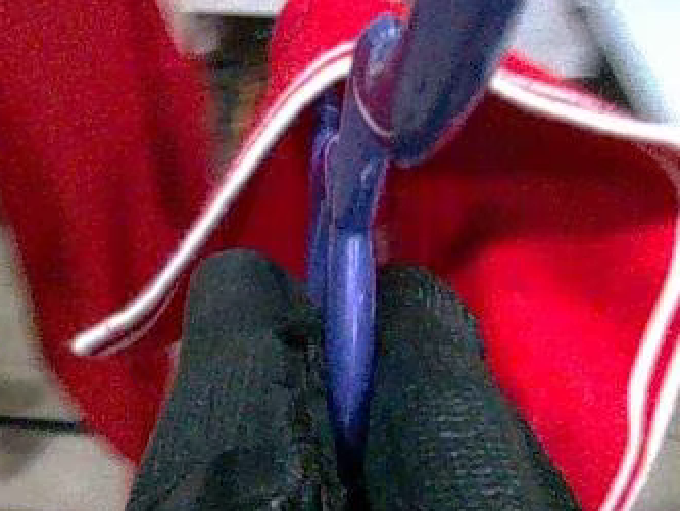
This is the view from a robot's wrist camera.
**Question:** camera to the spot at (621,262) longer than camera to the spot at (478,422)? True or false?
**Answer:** true

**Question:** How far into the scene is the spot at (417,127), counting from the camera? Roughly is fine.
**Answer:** 62 mm

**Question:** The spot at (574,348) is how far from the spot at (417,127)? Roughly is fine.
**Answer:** 72 mm

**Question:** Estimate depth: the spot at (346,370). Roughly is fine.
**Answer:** 73 mm

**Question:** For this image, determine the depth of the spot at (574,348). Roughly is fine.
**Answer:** 124 mm

